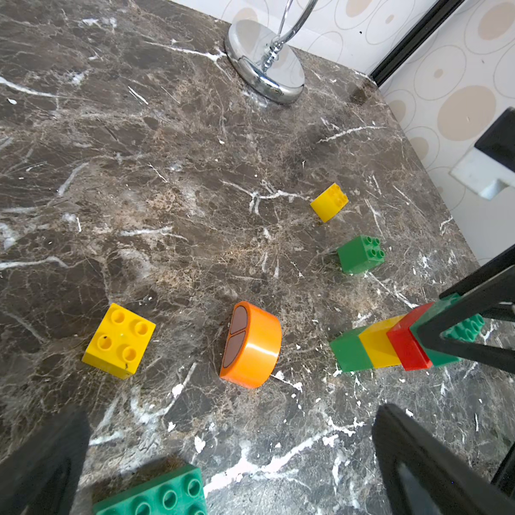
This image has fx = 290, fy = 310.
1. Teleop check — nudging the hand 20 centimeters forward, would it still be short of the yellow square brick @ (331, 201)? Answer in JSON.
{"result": true}
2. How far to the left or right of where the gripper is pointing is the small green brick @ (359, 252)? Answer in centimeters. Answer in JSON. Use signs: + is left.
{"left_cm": -15.8}
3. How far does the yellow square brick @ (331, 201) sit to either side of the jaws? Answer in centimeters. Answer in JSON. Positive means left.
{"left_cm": -13.7}
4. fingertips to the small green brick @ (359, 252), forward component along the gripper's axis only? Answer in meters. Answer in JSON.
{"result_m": 0.251}
